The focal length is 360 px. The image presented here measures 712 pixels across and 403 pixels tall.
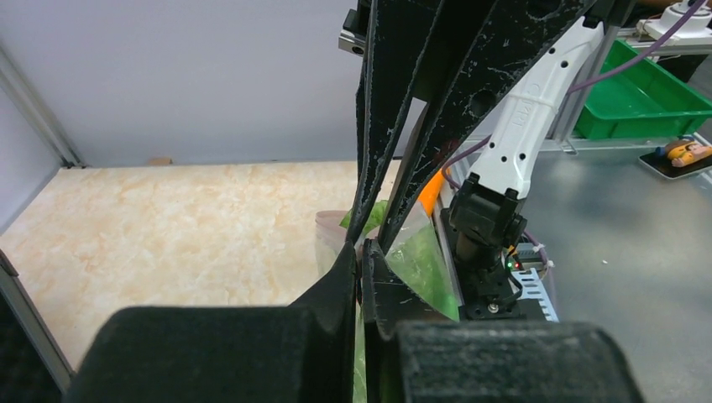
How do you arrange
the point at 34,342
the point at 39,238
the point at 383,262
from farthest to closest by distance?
the point at 39,238 > the point at 34,342 > the point at 383,262

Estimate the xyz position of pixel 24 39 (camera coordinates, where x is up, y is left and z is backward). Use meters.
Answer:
(0.271, 0.563, -0.601)

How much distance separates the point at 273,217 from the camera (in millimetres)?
611

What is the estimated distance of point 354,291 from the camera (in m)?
0.097

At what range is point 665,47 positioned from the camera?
1042 millimetres

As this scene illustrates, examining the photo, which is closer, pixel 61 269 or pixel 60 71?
pixel 61 269

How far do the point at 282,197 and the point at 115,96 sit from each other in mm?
384

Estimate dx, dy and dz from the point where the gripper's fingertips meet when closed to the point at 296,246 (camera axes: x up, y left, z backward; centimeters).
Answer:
(-5.0, 10.1, -41.5)

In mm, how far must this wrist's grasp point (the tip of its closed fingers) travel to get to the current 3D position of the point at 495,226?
312

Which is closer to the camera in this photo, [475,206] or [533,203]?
[475,206]

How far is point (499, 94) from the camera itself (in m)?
0.113

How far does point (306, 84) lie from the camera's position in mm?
687

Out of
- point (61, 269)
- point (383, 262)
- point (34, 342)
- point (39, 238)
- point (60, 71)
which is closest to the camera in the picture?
point (383, 262)

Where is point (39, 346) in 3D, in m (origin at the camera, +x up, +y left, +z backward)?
(-0.138, 0.307, -0.343)

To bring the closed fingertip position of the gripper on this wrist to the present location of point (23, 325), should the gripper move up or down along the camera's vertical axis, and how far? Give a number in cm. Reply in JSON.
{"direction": "down", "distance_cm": 9.7}

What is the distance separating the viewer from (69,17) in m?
0.581

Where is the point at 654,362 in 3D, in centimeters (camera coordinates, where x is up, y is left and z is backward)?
(-19.1, -34.9, -42.7)

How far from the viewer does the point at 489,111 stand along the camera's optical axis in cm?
11.8

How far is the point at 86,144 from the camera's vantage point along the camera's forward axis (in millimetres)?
755

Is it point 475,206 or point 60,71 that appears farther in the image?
point 60,71

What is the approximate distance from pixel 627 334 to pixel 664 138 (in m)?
0.497

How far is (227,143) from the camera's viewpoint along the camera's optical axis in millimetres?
772

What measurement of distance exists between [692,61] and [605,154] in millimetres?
774

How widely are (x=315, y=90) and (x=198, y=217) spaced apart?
1.038 ft

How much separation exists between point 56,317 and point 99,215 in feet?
0.641

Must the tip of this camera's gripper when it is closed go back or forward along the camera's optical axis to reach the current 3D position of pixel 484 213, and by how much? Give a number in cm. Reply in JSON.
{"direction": "forward", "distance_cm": 27.5}

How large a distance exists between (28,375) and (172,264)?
0.212 m
